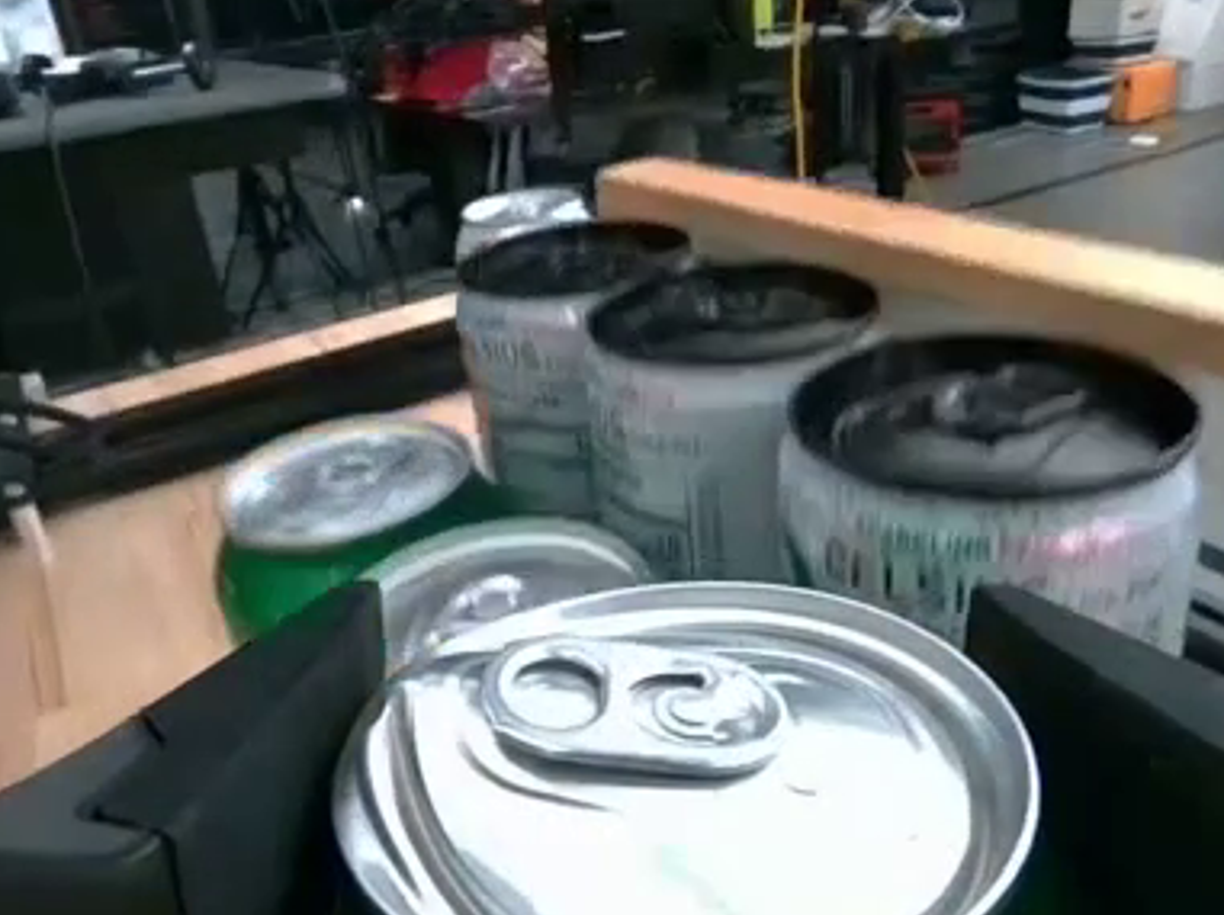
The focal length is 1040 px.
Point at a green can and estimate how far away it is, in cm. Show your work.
Location: (361, 483)
Opposite edges: (217, 562), (461, 440)
Span in pixels = √((461 − 217)² + (562 − 440)²) = 273 px
True span ≈ 5.6 cm
Distance from the camera = focal length × true span / span in pixels = 1040 × 5.6 / 273 = 21.3 cm
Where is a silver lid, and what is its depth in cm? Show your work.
Location: (689, 788)
Opposite edges: (335, 802), (1036, 802)
Span in pixels = 1036 − 335 = 701 px
True span ≈ 5.3 cm
Distance from the camera = focal length × true span / span in pixels = 1040 × 5.3 / 701 = 7.9 cm
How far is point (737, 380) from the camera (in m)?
0.174
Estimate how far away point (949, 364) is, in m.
0.160
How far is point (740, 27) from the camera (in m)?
2.346
